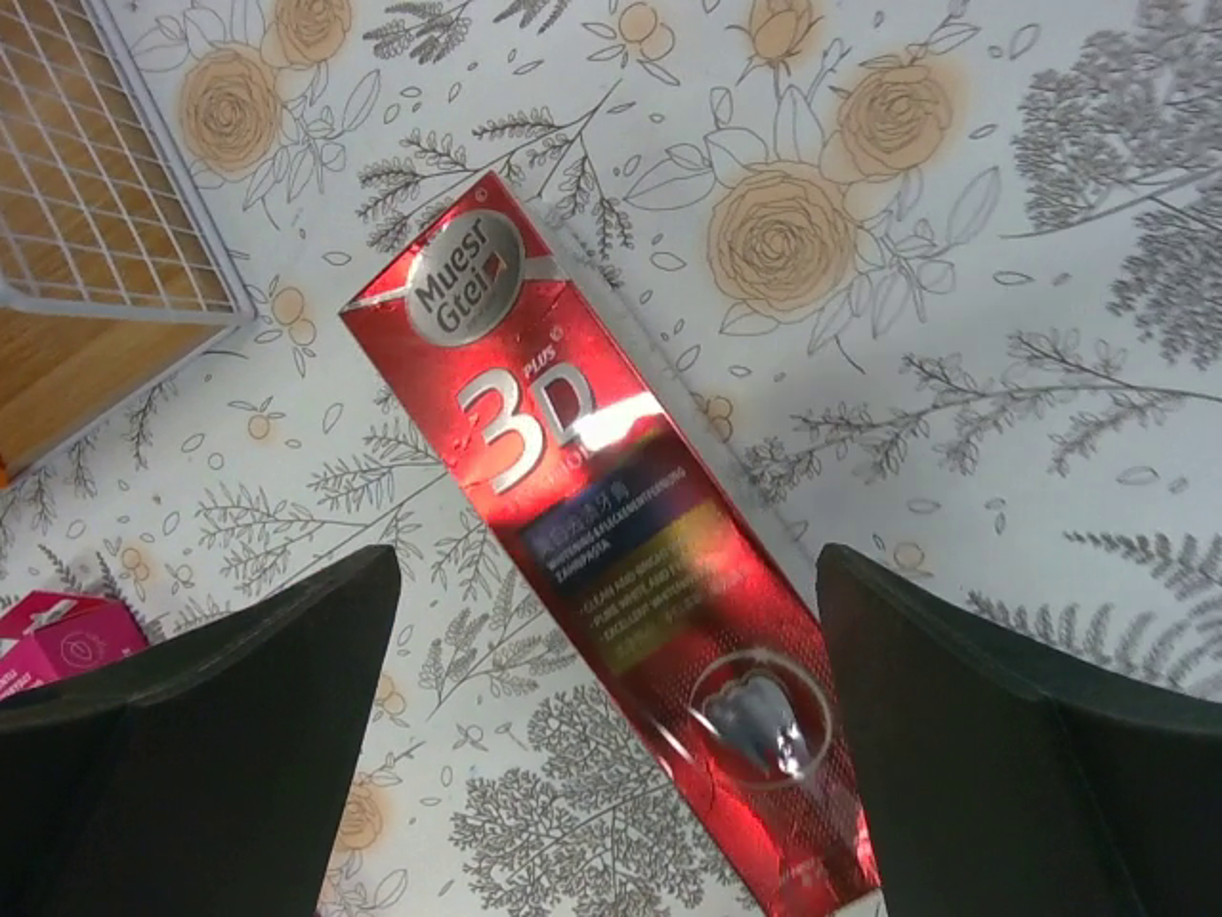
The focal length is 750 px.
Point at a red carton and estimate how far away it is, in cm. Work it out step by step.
Pixel: (482, 329)
Endpoints: (556, 619), (727, 498)
Size in pixels = sqrt((727 - 556)^2 + (619 - 498)^2) = 209 px
Physical size: about 5.3 cm
Distance from the camera = focal length * physical size / size in pixels = 750 * 5.3 / 209 = 19.0 cm
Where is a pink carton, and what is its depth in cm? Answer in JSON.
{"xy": [62, 635], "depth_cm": 25.5}
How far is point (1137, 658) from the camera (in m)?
0.192
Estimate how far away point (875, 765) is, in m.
0.116
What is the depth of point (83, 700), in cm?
7.3
